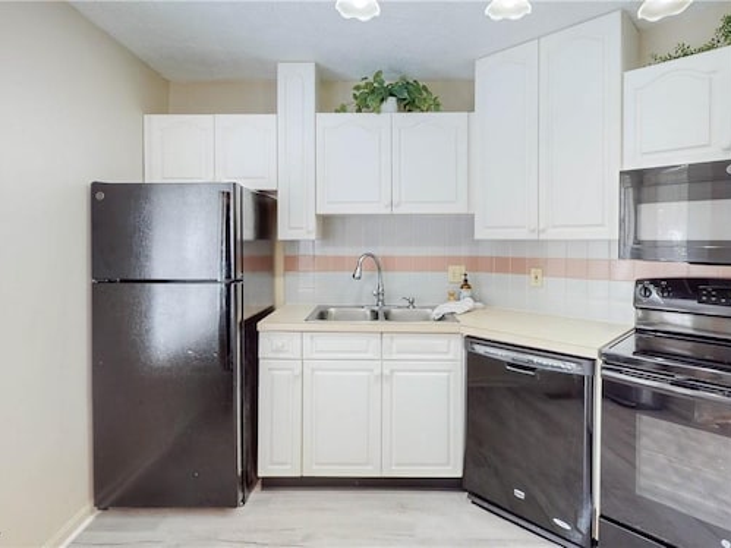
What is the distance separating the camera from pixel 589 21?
2023 millimetres

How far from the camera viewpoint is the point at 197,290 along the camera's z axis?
214 cm

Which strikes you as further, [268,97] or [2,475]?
[268,97]

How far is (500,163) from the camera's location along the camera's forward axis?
2347 millimetres

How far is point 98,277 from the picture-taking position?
2167 millimetres

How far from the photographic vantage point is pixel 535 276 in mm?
2558

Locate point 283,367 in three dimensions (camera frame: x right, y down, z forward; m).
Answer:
(-0.40, 0.47, 2.35)

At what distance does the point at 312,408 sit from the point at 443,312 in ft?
2.76

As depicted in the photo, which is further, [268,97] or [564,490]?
[268,97]

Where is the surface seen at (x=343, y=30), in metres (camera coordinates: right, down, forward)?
(-0.10, -1.16, 2.22)

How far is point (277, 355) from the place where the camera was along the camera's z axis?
2355 millimetres

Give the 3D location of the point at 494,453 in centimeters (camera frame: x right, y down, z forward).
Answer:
(59, 82, 207)

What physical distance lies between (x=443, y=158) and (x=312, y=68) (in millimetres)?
884

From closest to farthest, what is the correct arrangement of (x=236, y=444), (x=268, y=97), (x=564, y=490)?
(x=564, y=490)
(x=236, y=444)
(x=268, y=97)

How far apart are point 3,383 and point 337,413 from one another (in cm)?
133

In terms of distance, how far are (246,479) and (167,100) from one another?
90.4 inches

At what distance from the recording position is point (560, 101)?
2130 mm

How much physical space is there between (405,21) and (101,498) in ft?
8.52

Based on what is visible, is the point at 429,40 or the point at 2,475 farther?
the point at 429,40

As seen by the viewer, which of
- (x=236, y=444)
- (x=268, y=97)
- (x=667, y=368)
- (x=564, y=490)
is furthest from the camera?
(x=268, y=97)

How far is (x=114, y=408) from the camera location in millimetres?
2191

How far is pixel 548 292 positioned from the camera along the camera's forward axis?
8.22ft

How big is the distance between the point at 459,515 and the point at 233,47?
2.58 m
